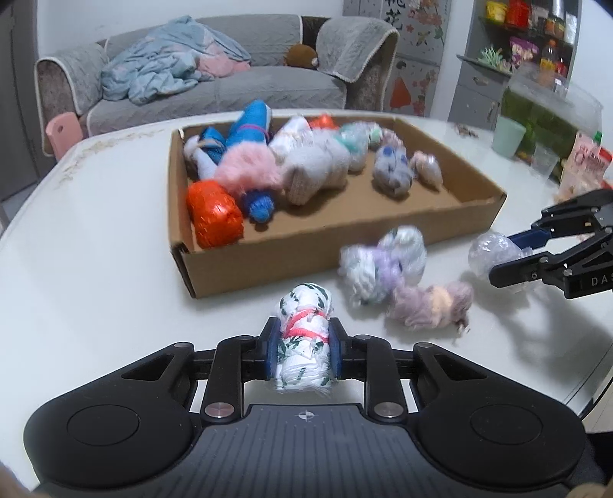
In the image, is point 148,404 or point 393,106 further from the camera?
point 393,106

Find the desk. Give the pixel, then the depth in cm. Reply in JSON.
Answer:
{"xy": [115, 267], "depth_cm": 19.6}

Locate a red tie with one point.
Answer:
[309, 333]

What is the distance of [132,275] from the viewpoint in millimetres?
193

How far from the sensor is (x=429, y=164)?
11.68 inches

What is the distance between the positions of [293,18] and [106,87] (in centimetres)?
105.8

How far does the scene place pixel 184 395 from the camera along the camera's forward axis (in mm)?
73

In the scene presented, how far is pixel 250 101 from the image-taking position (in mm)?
1007

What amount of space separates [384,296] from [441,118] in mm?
1696

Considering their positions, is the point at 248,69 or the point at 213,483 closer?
the point at 213,483

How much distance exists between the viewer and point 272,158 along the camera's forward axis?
0.238 metres

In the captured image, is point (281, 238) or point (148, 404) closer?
point (148, 404)

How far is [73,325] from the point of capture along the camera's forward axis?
0.501ft

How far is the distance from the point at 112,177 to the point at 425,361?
383 millimetres

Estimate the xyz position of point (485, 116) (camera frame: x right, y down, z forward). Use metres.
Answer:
(0.919, -0.708, 1.119)

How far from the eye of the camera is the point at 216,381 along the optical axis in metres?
0.071

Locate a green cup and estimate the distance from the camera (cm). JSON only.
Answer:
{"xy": [509, 135], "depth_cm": 45.1}

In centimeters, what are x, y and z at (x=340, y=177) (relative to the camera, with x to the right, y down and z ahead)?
(3.3, -7.4, 26.6)

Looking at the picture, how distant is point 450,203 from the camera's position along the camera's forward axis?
0.967 feet

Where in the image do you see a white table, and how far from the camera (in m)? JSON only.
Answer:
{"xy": [95, 267], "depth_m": 0.193}

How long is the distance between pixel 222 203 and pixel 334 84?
1123mm
